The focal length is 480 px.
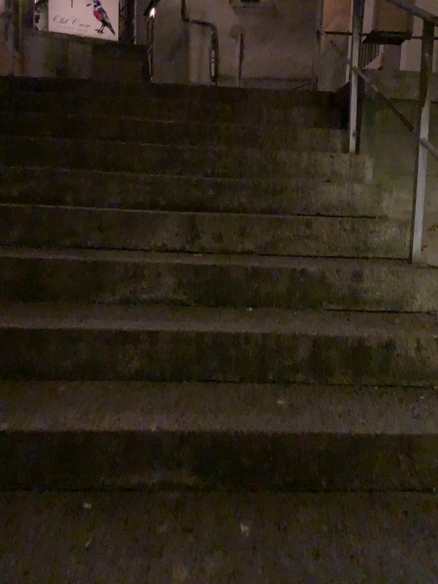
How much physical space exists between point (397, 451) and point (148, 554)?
0.65 metres

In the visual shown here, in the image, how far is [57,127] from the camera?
2844 millimetres

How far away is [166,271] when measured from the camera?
5.73 feet

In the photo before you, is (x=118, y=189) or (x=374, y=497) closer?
(x=374, y=497)

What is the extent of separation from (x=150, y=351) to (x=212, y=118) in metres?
2.09

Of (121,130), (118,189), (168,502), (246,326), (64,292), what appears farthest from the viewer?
(121,130)

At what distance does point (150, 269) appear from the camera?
5.72ft

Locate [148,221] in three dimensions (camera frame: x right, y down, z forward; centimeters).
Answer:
(-30, -28, 210)

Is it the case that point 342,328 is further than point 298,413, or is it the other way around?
point 342,328

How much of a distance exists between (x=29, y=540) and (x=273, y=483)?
57 centimetres

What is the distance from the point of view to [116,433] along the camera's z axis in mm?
1172

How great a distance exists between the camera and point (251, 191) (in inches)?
92.5

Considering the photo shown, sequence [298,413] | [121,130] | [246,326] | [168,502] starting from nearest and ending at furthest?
[168,502]
[298,413]
[246,326]
[121,130]

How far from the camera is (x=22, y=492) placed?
1.17 metres

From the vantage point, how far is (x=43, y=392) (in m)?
1.36

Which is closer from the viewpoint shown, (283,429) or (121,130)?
(283,429)

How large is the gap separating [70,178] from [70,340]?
118cm

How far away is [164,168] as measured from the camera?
2.50m

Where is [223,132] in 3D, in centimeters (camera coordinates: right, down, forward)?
(3, -93, 294)

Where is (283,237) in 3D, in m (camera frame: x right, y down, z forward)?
(0.28, -0.21, 2.06)

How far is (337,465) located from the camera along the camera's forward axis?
3.97ft

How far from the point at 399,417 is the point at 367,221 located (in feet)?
3.55

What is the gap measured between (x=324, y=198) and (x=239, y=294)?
34.1 inches
